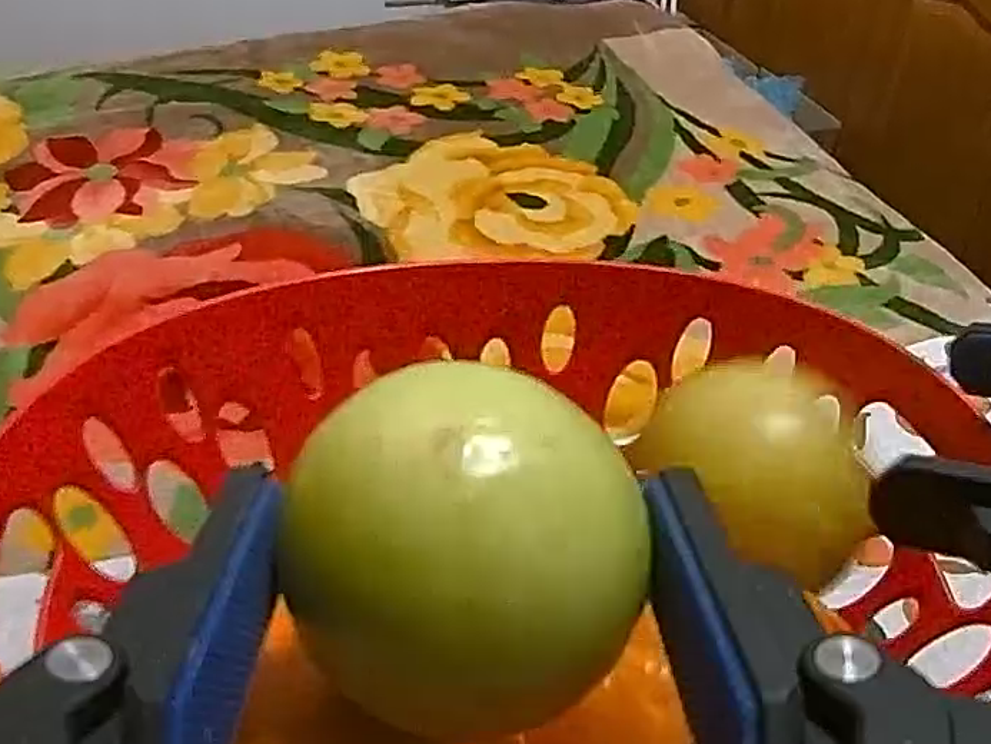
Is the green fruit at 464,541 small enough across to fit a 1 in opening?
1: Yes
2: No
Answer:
2: No
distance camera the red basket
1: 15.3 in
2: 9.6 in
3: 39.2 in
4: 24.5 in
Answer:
2: 9.6 in
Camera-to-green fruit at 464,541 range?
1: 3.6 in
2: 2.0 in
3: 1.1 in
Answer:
1: 3.6 in
